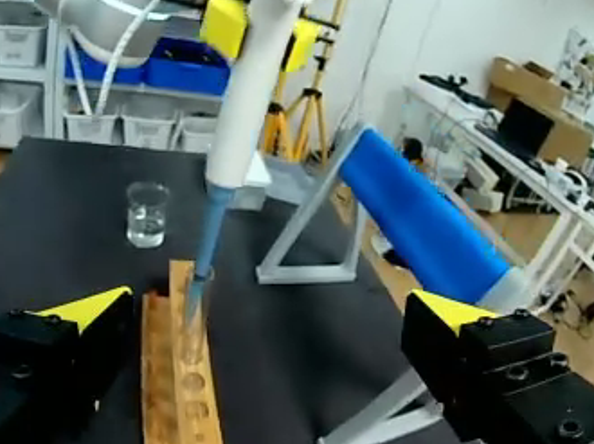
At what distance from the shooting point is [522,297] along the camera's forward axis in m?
0.246

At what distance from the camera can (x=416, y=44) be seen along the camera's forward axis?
2.596 m

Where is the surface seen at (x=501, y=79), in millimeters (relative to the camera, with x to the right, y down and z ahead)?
(1775, -1138, 2748)

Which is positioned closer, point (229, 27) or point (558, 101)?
point (229, 27)

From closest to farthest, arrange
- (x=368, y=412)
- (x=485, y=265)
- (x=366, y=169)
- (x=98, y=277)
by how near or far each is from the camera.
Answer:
1. (x=485, y=265)
2. (x=368, y=412)
3. (x=366, y=169)
4. (x=98, y=277)

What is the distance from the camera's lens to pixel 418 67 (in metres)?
2.724

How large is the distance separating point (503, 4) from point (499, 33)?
27.3 cm

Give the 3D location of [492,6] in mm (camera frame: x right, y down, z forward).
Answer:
(1732, -1765, 2565)

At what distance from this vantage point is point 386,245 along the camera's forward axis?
215.7 cm

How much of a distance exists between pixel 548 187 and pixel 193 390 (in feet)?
5.823

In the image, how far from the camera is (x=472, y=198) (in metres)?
2.849

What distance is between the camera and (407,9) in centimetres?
240.1

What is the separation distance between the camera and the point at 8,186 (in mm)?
540

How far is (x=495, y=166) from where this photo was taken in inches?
118.47

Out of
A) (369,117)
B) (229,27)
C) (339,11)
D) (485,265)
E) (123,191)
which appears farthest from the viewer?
(369,117)

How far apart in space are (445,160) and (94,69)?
2.527 m

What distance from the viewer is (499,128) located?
79.96 inches

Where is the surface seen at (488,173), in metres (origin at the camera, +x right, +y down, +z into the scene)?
(1.597, -0.350, 2.859)

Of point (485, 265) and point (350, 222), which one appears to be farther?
point (350, 222)

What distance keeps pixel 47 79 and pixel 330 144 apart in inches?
80.98

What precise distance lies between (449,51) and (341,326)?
2911 mm

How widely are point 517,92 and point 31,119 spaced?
365.2 cm

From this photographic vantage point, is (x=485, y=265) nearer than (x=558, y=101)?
Yes
